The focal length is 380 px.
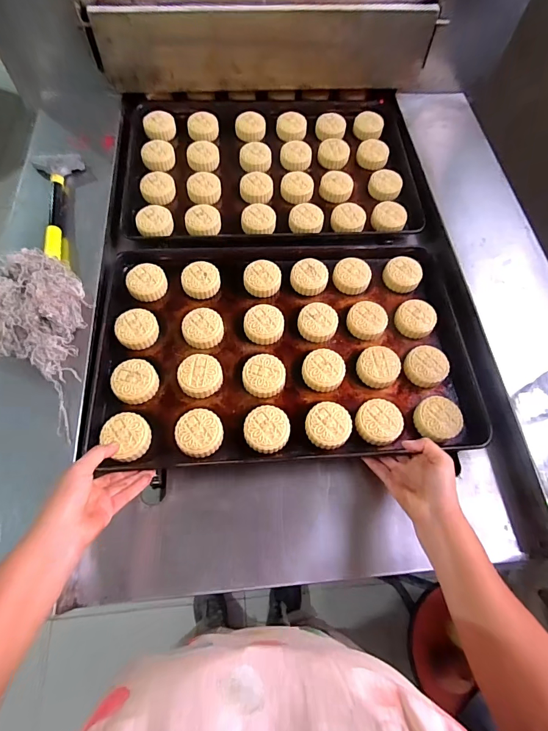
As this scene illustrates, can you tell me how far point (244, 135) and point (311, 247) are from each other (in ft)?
1.18

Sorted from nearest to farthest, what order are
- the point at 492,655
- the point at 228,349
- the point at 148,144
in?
the point at 492,655 < the point at 228,349 < the point at 148,144

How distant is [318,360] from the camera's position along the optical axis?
0.61 m

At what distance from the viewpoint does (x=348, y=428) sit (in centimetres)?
55.6

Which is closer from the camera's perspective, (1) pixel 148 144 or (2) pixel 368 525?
(2) pixel 368 525

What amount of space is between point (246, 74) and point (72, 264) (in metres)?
0.57

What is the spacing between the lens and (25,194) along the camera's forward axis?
73.0 centimetres

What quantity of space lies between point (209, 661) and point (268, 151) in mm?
863

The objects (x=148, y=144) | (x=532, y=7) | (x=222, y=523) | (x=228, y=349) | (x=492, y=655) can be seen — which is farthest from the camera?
(x=532, y=7)

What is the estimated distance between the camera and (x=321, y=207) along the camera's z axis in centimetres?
77.1

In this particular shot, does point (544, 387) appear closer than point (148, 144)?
Yes

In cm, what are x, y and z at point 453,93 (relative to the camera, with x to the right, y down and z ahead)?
(43.7, -66.1, 91.6)

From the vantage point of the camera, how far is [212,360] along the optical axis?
1.958 ft

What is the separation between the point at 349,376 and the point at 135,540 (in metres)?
0.40

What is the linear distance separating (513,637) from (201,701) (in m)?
0.31

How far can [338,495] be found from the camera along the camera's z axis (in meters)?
0.56

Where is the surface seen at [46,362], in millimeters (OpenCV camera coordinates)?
(-339, -5, 562)

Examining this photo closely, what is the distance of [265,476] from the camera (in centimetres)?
57.0

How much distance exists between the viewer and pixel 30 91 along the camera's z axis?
0.86m

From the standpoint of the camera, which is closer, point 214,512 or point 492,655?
point 492,655

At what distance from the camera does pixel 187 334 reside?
621 mm

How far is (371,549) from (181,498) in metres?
0.28

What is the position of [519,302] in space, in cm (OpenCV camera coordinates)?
(44.0, -11.3, 67.5)
